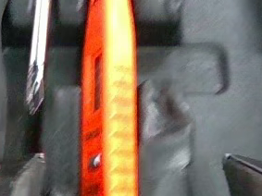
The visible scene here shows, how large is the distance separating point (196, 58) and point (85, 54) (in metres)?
0.039

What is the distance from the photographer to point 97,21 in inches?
4.70

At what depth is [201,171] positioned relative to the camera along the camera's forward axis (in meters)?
0.114

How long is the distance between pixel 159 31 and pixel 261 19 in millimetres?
41

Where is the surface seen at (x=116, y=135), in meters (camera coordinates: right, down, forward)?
(-0.004, 0.011, 0.101)

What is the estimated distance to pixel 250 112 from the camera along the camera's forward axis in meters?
0.126

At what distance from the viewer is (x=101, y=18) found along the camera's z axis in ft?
0.385

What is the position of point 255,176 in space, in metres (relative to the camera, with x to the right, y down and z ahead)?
(0.030, 0.019, 0.091)

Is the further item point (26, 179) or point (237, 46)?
point (237, 46)

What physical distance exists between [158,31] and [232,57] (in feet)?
0.092

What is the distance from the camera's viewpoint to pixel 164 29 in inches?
5.03

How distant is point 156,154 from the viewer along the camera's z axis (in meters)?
0.104

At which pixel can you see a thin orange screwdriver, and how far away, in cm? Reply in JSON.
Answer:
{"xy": [111, 90], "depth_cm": 10.6}

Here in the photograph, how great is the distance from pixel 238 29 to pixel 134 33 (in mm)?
39

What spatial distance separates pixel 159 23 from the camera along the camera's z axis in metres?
0.126

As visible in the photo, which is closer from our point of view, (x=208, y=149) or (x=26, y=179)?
(x=26, y=179)

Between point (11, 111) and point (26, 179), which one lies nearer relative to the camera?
point (26, 179)

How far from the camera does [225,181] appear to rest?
4.49 inches
